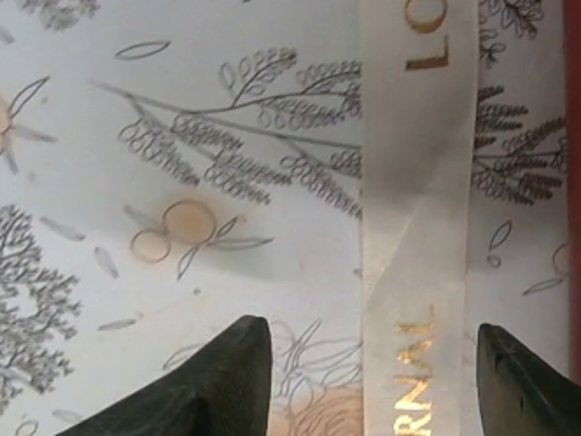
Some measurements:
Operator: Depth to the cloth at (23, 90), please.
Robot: Estimated at 15.0 centimetres.
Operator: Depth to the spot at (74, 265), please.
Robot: It's roughly 16.5 centimetres from the lens.
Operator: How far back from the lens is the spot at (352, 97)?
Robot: Somewhere near 14.6 centimetres.
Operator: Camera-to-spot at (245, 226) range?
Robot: About 15.9 centimetres from the camera.
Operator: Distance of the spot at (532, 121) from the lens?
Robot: Roughly 14.6 centimetres.
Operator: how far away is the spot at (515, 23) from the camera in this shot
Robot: Around 13.8 centimetres.
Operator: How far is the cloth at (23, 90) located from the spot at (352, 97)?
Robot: 6.8 centimetres or so.
